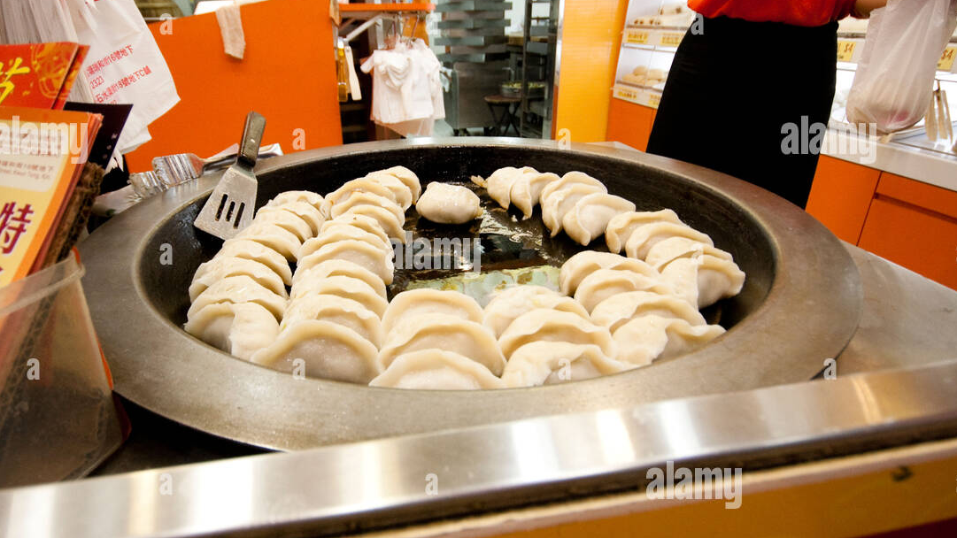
Longest side of the dumpling @ (x=436, y=372) — how long? Measure in centimetres. Tell me briefly.
Answer:
I'd guess 10.1 cm.
In this picture, how far from the camera is the dumpling @ (x=436, y=372)? Measure in centimetres. Tell me briefly.
Answer:
Roughly 51.1 cm from the viewpoint.
